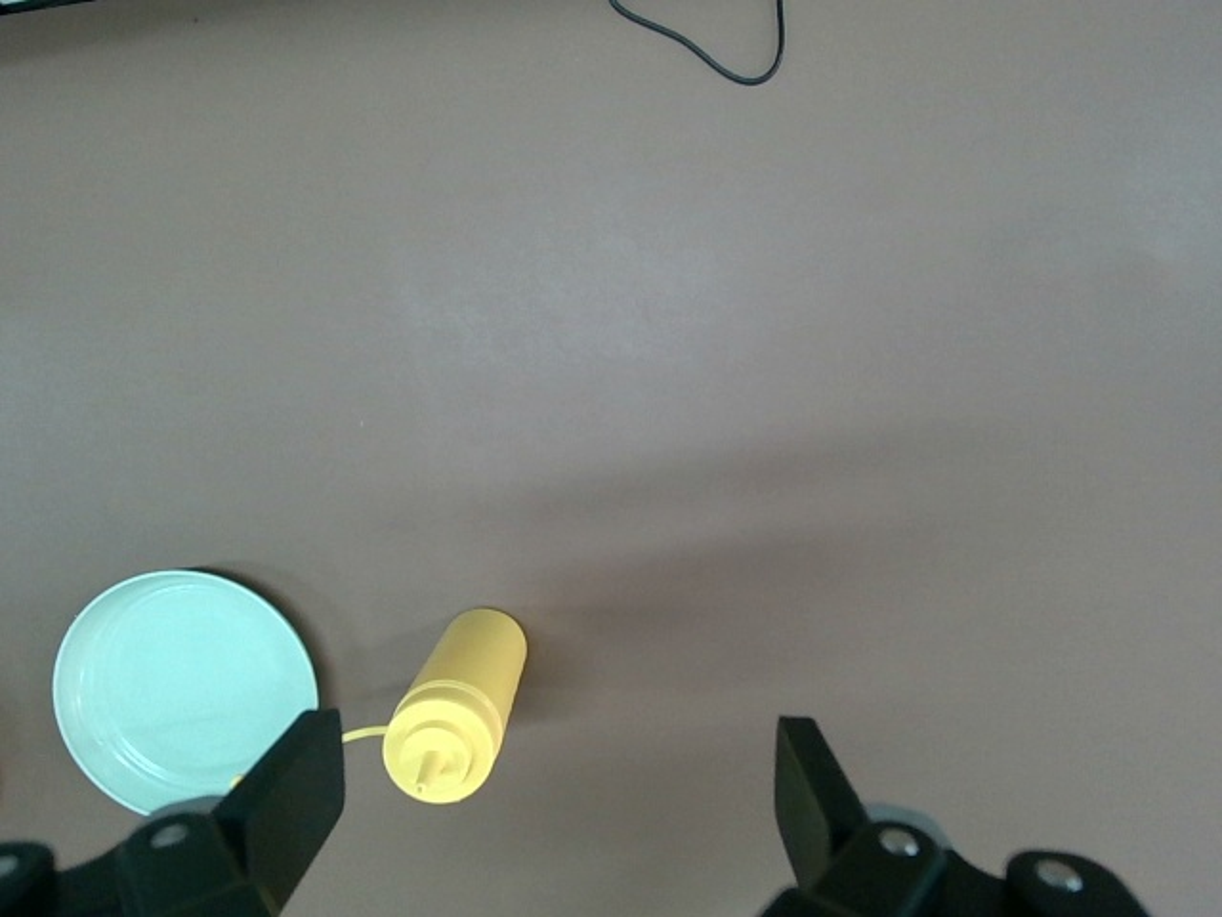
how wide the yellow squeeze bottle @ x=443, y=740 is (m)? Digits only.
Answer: 0.06
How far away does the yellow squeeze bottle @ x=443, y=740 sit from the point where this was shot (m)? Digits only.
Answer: 0.40
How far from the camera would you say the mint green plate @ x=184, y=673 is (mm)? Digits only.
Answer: 563
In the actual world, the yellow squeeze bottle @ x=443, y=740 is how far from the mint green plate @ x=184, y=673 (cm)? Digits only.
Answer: 29
